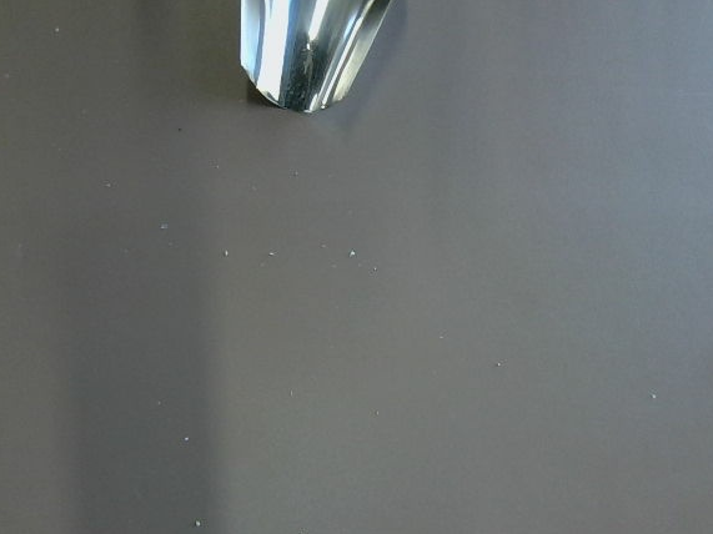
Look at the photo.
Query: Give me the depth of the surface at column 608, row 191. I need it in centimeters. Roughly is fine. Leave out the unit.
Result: 40
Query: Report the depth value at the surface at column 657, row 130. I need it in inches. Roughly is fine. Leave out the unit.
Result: 16
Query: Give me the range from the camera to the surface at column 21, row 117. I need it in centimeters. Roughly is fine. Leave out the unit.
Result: 36
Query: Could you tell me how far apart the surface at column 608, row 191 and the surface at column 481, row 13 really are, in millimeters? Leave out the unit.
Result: 148
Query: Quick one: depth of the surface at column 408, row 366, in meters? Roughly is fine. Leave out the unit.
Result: 0.39
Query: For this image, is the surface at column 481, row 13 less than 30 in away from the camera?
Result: yes
